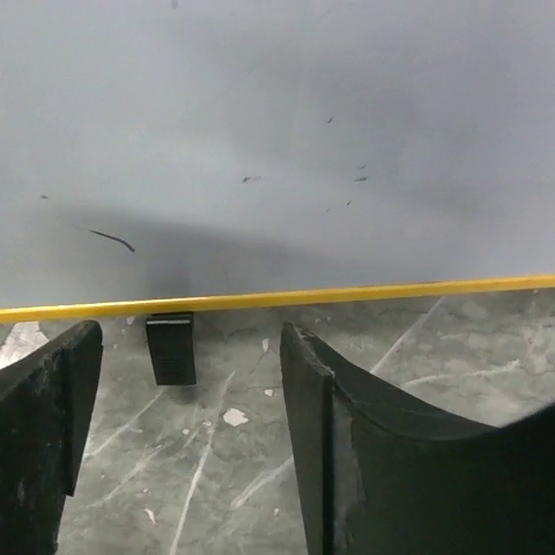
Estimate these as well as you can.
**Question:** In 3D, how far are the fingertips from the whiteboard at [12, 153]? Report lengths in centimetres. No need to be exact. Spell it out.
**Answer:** seven centimetres

